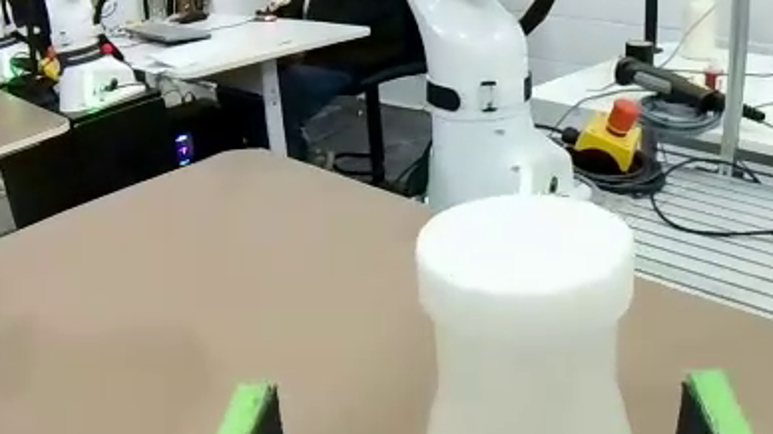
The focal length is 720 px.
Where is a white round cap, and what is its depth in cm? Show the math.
Position in the image: (518, 259)
Edge pixels: (417, 261), (632, 261)
Span in pixels = 632 - 417 = 215 px
Actual span: about 4.8 cm
Distance from the camera = focal length * actual span / span in pixels = 720 * 4.8 / 215 = 16.1 cm
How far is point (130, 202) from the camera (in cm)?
64.9
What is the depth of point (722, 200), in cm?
91.1
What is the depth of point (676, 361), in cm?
38.7
